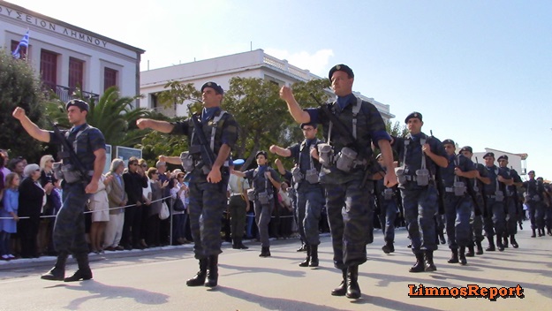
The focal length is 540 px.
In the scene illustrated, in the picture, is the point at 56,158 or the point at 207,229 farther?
the point at 56,158

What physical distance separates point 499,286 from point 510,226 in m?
7.54

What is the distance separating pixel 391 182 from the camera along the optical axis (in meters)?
5.14

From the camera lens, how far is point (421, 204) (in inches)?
305

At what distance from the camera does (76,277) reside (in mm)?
6574

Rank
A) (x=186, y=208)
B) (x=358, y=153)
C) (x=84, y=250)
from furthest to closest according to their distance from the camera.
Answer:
(x=186, y=208) > (x=84, y=250) > (x=358, y=153)

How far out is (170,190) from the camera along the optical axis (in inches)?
532

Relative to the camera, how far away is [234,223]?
12750 millimetres

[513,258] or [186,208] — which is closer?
[513,258]

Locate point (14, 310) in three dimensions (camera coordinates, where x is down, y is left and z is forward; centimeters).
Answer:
(139, 235, 487)

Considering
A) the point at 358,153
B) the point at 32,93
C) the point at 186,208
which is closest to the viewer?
the point at 358,153

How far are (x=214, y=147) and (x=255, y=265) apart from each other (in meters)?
3.10

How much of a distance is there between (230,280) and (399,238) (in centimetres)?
1028

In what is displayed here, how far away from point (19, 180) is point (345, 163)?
25.0 feet

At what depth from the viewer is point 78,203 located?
6.45 m

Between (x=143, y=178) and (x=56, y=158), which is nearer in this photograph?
(x=143, y=178)

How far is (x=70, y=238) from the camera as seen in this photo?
644 centimetres

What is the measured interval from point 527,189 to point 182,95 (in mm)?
14259

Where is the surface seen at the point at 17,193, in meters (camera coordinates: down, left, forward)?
(0.71, 4.81, 10.08)

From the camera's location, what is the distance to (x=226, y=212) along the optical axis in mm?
15086

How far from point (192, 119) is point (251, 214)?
9.98 meters

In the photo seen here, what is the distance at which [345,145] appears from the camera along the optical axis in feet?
17.7

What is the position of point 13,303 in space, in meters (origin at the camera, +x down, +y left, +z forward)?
(1.42, 2.53, 5.22)
